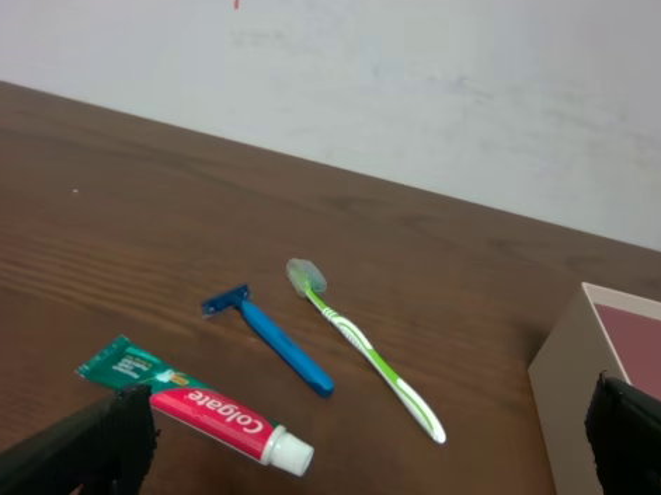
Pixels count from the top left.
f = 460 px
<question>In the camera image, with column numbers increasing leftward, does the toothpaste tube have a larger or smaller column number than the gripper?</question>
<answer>Larger.</answer>
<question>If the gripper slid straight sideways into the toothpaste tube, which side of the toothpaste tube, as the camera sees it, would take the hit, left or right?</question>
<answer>Right.</answer>
